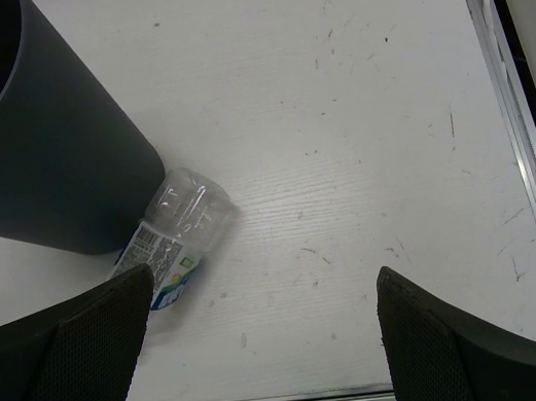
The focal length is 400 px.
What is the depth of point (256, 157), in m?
0.465
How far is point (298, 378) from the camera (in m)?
0.401
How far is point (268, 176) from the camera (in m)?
0.458
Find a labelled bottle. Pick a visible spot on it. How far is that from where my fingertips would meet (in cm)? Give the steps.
Where the fingertips would meet: pixel (263, 276), depth ≈ 14.9 cm
Labelled bottle: pixel (182, 225), depth ≈ 39.9 cm
Forward = object depth - fingertip depth = 39.9 - 14.9 = 25.0 cm
Right of the fingertips ≈ -9.0 cm
Down from the fingertips ≈ -2.2 cm
Distance = √(forward² + right² + down²) = √(25.0² + (-9.0)² + (-2.2)²) = 26.7 cm
